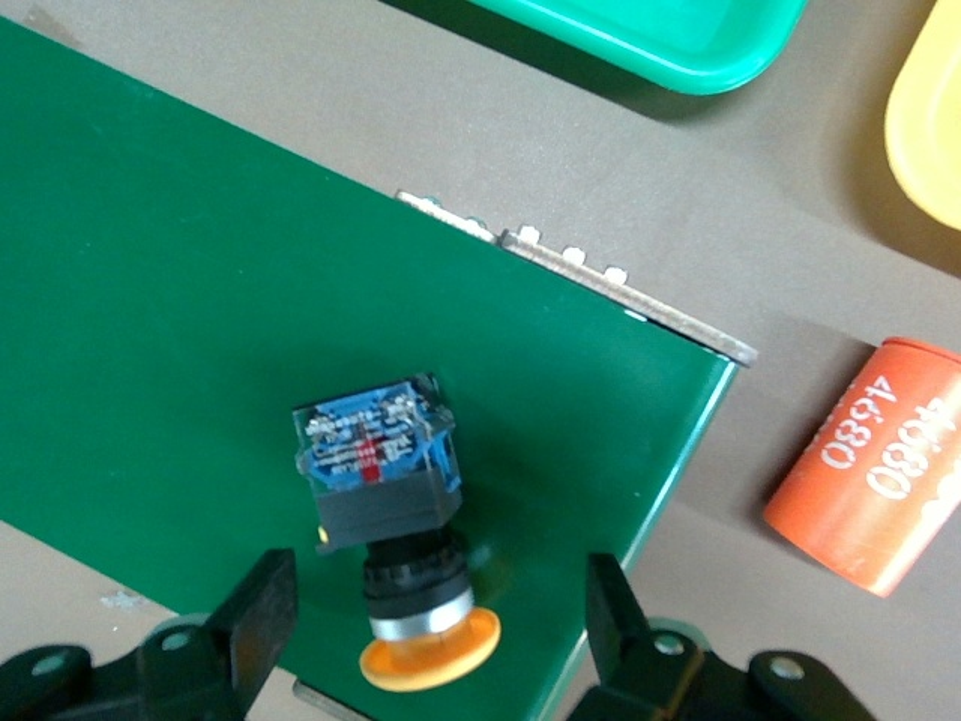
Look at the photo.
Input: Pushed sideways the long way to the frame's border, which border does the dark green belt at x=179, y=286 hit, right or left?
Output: Right.
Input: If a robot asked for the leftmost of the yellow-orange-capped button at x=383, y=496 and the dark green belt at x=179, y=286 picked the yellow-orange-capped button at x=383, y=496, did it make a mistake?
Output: Yes.
